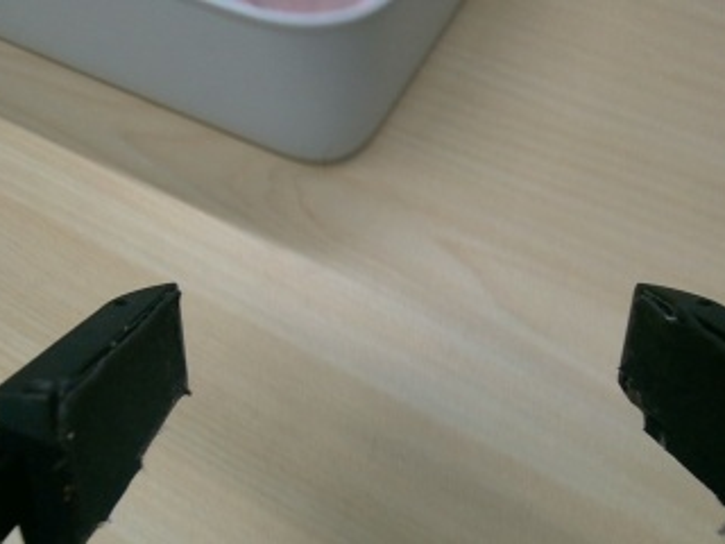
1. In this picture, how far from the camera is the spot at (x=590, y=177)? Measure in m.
Close to 0.234 m.
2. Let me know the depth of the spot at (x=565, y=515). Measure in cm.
I'd estimate 16.5 cm.
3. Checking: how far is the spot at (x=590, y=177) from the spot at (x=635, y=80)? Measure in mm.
I'd say 79 mm.
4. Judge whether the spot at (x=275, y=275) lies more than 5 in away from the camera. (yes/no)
Yes.
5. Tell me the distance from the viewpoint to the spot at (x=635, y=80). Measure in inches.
The depth is 10.5 in.
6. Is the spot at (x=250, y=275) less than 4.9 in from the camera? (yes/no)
No.
